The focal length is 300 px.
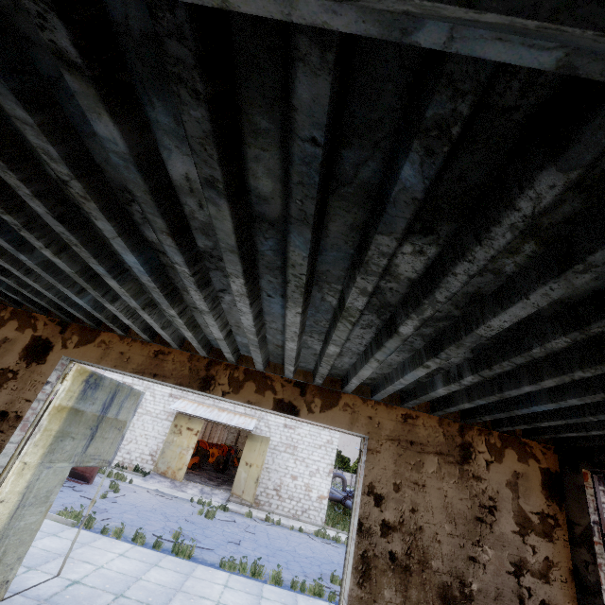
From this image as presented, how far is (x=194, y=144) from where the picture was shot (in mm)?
1509

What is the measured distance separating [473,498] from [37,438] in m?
7.32

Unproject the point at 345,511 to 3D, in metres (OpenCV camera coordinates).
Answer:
(4.04, 19.65, 28.39)

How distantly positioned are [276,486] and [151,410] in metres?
10.6

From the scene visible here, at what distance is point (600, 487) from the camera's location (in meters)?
4.57

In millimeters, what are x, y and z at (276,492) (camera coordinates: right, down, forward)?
(-1772, 12923, 20625)

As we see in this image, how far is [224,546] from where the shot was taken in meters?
11.1

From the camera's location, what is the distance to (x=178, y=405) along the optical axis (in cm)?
2178

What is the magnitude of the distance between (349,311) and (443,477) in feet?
13.1

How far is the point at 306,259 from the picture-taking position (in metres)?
2.14

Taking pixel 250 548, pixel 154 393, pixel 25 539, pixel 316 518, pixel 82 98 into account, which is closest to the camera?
pixel 82 98

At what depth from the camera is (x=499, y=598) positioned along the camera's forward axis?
167 inches

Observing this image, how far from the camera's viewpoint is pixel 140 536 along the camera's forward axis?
9.37 metres

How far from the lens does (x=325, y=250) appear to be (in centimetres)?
226

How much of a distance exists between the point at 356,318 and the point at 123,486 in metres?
18.9

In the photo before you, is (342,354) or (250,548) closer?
(342,354)

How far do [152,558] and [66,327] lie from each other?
7458 mm

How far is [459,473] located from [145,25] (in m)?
6.27

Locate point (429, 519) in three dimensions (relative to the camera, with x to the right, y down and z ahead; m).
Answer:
(1.94, 3.31, 4.62)

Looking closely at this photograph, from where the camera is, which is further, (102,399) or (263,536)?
(263,536)

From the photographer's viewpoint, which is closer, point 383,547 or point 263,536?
point 383,547

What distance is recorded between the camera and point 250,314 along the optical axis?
326 cm

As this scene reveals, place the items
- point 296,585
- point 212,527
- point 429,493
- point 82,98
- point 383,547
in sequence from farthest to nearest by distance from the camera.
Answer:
point 212,527 > point 296,585 > point 429,493 > point 383,547 > point 82,98
